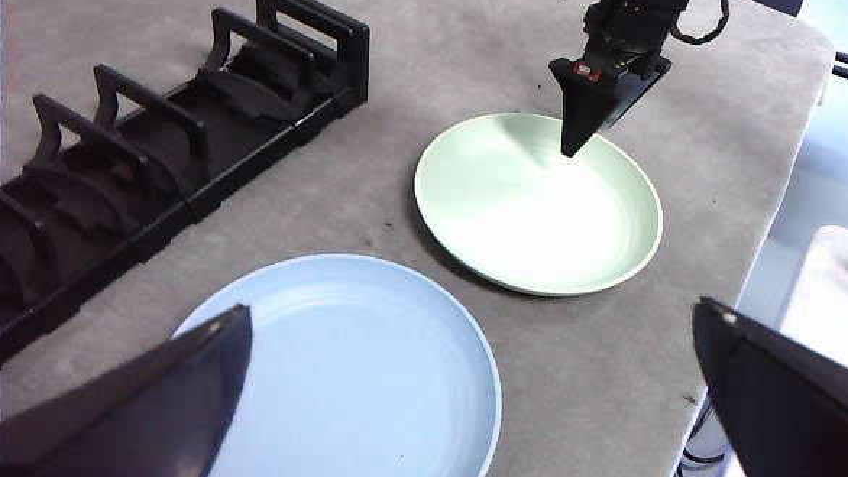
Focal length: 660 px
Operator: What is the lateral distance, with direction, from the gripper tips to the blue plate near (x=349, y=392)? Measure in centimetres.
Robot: left: 7.7 centimetres
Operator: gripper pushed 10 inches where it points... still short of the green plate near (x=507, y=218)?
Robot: yep
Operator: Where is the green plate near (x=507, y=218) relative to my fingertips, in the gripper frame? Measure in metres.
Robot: right: 0.026 metres / down: 0.135 metres / forward: 0.372 metres
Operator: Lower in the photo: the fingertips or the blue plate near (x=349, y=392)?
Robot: the blue plate near (x=349, y=392)
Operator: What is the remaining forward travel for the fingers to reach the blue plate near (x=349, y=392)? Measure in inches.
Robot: 8.7 inches
